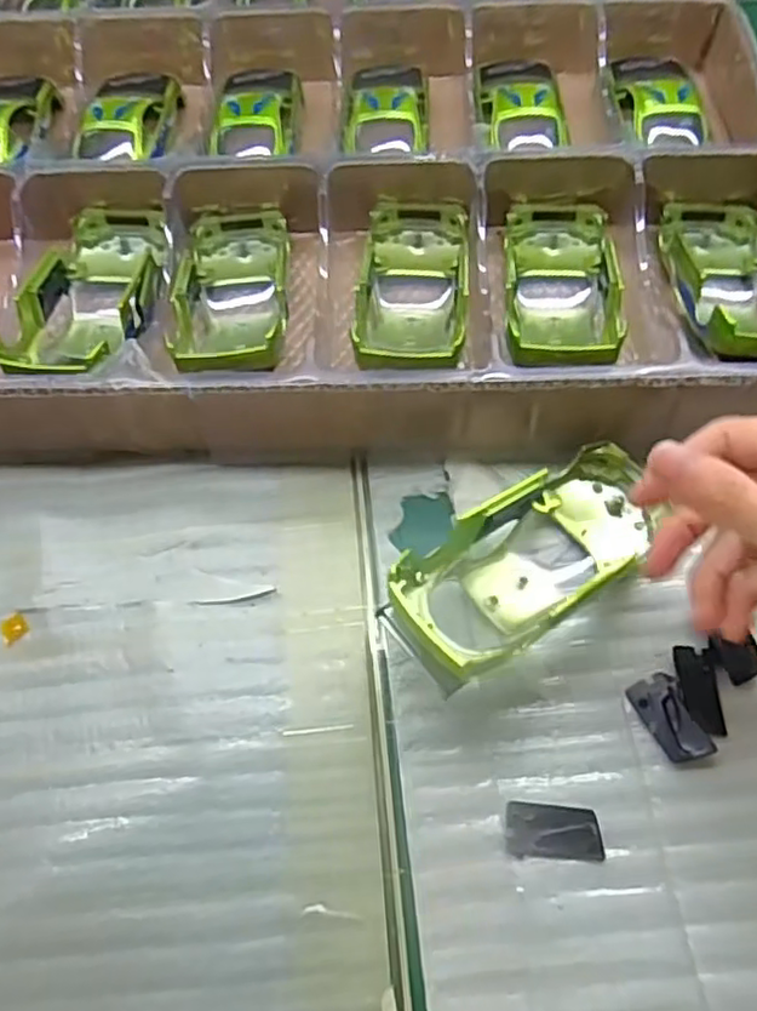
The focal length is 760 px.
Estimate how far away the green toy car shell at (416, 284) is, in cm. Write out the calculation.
Opposite edges: (409, 203), (409, 367)
Real size ≈ 8.3 cm
Size in pixels = 367 - 203 = 164 px
Distance from the camera = focal length · real size / size in pixels = 760 · 8.3 / 164 = 38.5 cm
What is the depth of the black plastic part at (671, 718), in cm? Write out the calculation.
Opposite edges: (644, 678), (694, 761)
Real size ≈ 3.7 cm
Size in pixels = √((694 - 644)² + (761 - 678)²) = 97 px
Distance from the camera = focal length · real size / size in pixels = 760 · 3.7 / 97 = 29.0 cm
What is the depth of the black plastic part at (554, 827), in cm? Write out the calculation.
Opposite edges: (504, 829), (601, 833)
Real size ≈ 3.5 cm
Size in pixels = √((601 - 504)² + (833 - 829)²) = 97 px
Distance from the camera = focal length · real size / size in pixels = 760 · 3.5 / 97 = 27.4 cm
